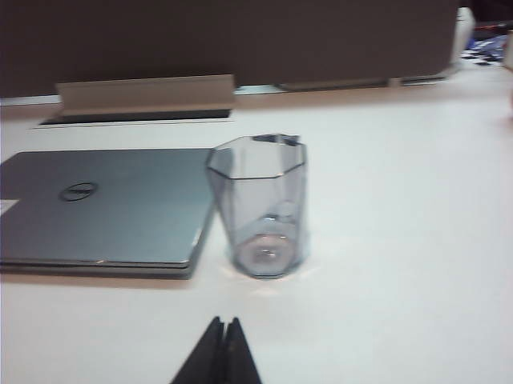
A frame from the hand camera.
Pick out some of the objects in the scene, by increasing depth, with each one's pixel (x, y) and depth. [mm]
1. clear drinking glass: [258, 183], 256 mm
2. gray Dell laptop: [131, 213], 378 mm

